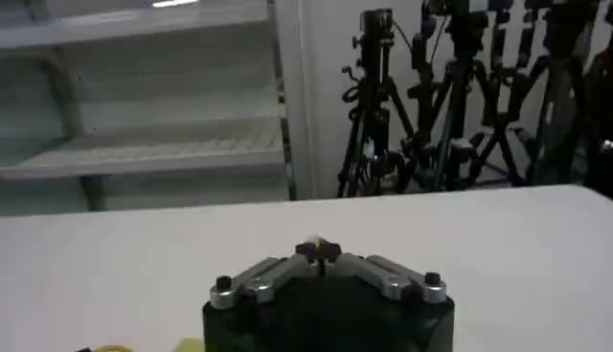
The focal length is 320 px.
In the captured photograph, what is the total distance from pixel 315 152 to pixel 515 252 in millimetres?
1097

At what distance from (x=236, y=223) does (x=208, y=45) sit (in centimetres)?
93.2

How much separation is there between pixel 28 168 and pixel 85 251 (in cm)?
80.6

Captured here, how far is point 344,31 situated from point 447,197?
101.2cm

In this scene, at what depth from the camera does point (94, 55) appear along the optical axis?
1.159 m

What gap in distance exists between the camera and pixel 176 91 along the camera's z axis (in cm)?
119.7

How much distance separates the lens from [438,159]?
951 millimetres

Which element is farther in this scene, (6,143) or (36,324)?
(6,143)

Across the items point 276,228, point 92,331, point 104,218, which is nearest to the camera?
point 92,331

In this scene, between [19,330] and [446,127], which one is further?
[446,127]

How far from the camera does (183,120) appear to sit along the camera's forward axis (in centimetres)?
124.0

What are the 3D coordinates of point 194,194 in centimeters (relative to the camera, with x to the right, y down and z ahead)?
(-47.8, 5.1, 131.2)

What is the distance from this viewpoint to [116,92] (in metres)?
1.208

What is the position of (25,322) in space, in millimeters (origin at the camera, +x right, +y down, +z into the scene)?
(-260, 128, 287)

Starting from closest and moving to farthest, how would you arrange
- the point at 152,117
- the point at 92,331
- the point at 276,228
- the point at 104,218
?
the point at 92,331 < the point at 276,228 < the point at 104,218 < the point at 152,117

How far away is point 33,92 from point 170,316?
126.5cm

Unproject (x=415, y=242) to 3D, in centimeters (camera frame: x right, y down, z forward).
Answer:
(11.5, 6.6, 34.7)

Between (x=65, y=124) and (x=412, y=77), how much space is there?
136.6 cm

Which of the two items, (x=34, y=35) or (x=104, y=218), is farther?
(x=34, y=35)

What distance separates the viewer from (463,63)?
91.0 centimetres

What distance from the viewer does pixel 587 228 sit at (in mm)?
342

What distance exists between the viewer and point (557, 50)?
2.896 feet

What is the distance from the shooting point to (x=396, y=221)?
387 millimetres
